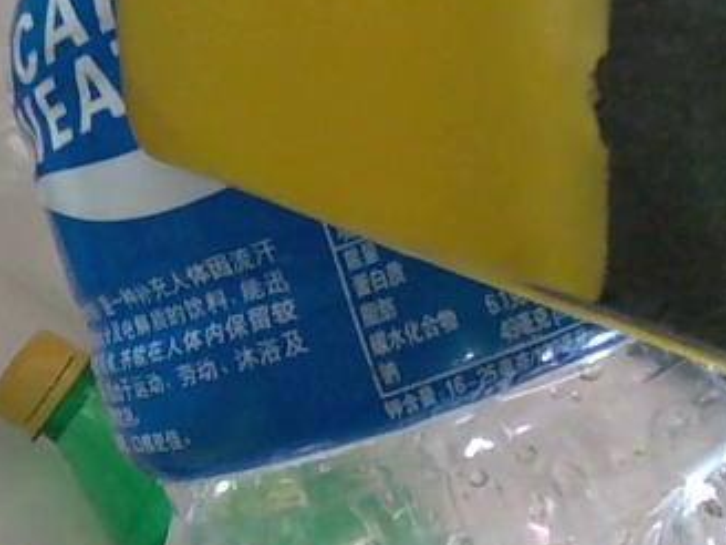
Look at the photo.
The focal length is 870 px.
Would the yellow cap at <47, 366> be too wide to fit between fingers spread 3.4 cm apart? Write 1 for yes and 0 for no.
0

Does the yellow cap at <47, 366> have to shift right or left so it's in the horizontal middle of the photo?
right

